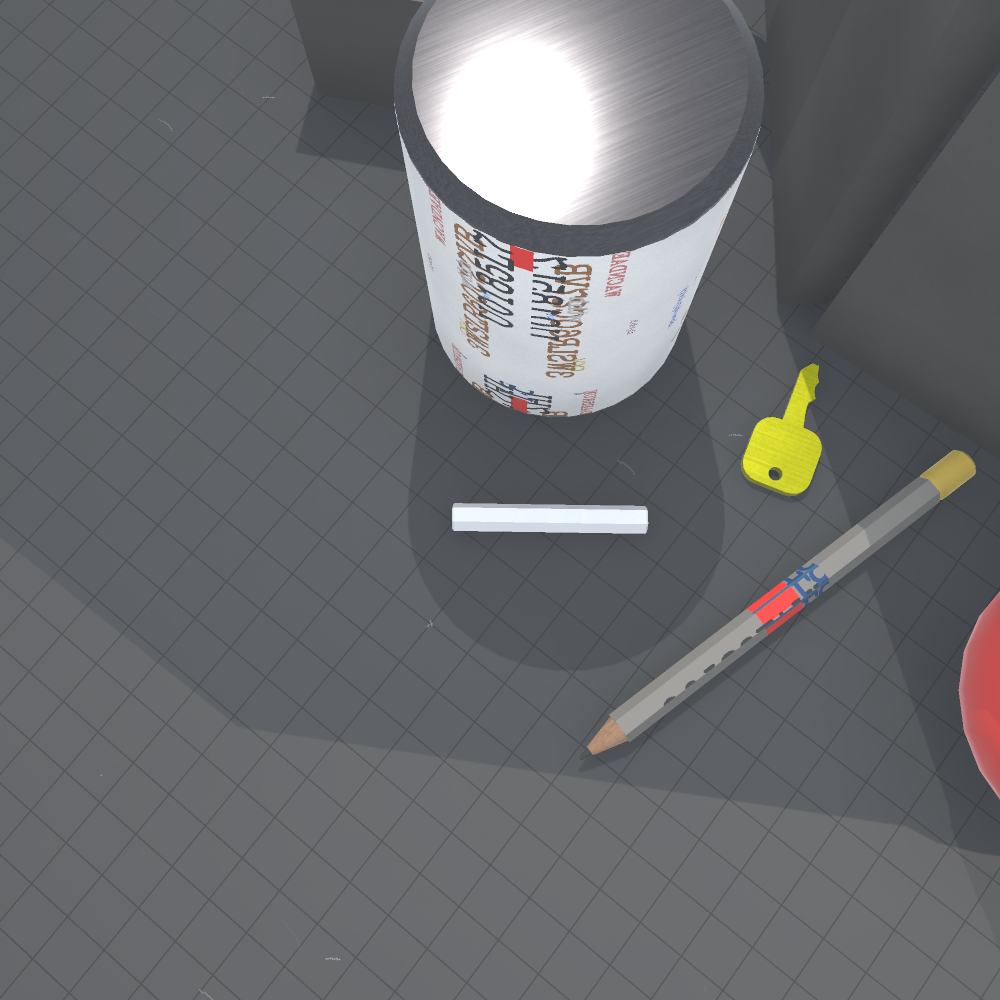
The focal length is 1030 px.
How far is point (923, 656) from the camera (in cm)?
28.4
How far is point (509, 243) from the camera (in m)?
0.199
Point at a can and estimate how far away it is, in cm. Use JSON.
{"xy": [571, 182], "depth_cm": 19.7}
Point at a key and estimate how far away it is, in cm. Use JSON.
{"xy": [785, 443], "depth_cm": 29.5}
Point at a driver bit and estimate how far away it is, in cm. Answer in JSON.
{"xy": [549, 518], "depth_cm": 28.7}
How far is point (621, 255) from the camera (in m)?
0.200
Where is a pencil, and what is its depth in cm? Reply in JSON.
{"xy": [782, 602], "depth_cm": 28.0}
